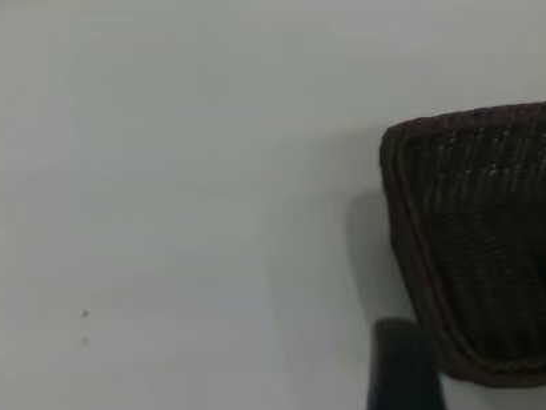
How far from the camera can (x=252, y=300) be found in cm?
60.1

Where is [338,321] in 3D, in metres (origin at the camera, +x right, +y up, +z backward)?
(0.048, -0.085, -0.595)

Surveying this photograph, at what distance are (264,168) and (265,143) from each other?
0.084 ft

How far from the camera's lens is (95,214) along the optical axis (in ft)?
2.066

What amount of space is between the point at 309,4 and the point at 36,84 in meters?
0.259

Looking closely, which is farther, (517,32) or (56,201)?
(517,32)

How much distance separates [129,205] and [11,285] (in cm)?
10.5

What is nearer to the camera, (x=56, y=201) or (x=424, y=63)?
(x=56, y=201)

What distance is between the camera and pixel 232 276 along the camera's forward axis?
2.001 ft

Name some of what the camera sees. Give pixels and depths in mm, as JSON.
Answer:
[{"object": "basket", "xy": [474, 221], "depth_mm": 628}]

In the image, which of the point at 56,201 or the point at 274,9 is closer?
the point at 56,201

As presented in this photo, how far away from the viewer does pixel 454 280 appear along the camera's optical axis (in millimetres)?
601

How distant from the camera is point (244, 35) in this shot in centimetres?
73.6

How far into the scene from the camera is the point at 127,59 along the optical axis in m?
0.713

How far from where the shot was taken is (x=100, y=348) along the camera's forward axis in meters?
0.574

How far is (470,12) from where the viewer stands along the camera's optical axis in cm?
76.8

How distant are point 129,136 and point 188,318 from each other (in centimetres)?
17.0

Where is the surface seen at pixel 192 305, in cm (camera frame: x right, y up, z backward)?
(-5.9, -7.3, -59.6)
